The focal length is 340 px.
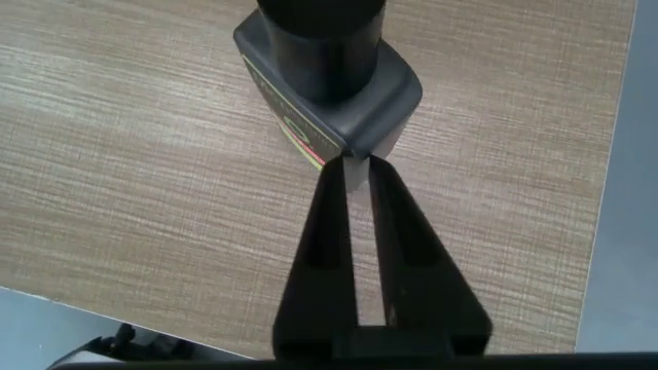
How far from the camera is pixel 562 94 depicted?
207 mm

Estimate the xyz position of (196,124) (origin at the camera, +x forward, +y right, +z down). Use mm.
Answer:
(224, -88, -40)

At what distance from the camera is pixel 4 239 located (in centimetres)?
22.5

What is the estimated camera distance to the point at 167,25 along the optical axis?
0.23m

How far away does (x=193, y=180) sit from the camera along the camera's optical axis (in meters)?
0.22

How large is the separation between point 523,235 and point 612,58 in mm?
125

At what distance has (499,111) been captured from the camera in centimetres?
20.9

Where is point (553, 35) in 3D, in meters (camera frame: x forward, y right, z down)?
(0.211, 0.144, -0.095)

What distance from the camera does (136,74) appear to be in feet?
0.76

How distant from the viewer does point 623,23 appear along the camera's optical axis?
0.682ft

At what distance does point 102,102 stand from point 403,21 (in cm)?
21.3

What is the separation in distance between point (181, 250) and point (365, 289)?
0.393 ft

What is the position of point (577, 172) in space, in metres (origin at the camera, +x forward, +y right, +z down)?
(0.201, 0.151, -0.007)

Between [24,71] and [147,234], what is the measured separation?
0.498ft

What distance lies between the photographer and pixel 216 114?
0.22 m

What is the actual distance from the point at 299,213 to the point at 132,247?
0.11 m

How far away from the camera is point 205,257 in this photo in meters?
0.21

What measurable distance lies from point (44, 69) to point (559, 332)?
0.38 meters
